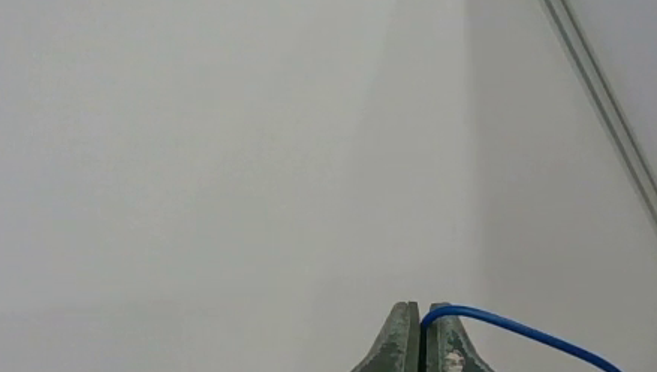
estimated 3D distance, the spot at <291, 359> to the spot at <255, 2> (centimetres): 40
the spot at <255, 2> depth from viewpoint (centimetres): 76
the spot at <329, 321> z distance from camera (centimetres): 74
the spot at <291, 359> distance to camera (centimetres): 71
